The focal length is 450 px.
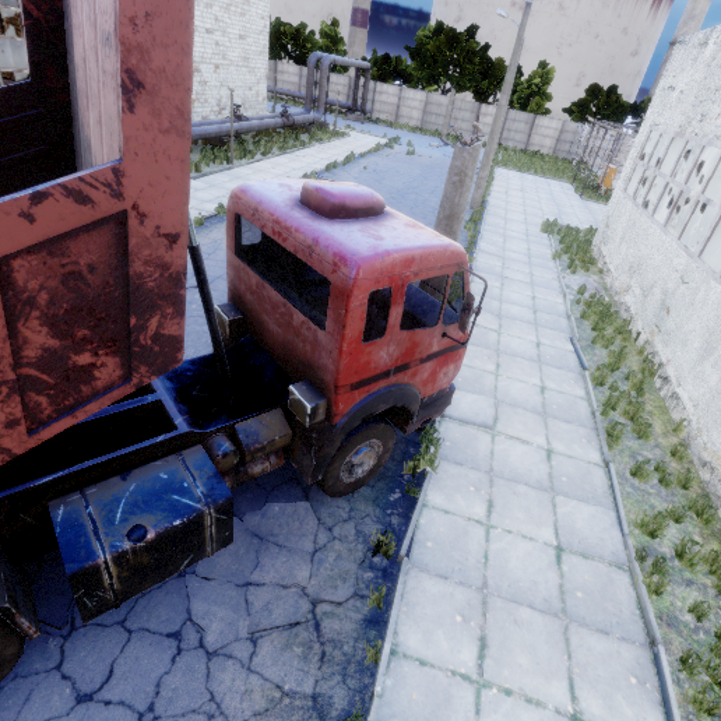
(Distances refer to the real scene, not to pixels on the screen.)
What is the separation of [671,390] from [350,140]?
30.7m

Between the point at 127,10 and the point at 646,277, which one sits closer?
the point at 127,10

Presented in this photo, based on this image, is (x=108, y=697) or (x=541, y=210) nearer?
(x=108, y=697)

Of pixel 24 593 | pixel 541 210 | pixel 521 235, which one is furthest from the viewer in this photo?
pixel 541 210

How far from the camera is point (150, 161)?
2.58 meters

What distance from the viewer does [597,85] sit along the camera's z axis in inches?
1682

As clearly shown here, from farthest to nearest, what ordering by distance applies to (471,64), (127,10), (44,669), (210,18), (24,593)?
1. (471,64)
2. (210,18)
3. (44,669)
4. (24,593)
5. (127,10)

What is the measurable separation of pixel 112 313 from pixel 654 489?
8.42 metres

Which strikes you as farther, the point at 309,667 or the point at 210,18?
the point at 210,18

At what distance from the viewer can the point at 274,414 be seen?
5.64m

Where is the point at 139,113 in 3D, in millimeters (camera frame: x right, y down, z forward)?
(-1196, -1351, 2418)

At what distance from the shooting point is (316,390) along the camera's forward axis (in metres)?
5.36

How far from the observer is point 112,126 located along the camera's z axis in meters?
3.62

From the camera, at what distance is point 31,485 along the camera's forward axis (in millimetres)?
4250

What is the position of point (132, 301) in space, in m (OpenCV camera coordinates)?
(-1.47, -0.40, 2.98)

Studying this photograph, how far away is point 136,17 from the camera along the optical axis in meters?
2.18

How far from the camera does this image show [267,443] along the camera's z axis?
17.9 ft

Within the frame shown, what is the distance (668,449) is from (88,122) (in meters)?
10.3

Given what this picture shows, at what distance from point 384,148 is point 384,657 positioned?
33.8 m

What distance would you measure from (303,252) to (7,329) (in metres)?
2.76

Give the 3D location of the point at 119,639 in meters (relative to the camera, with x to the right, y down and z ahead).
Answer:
(-2.41, 2.78, 4.93)

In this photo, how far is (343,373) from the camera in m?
4.92

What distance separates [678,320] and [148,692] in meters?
11.5
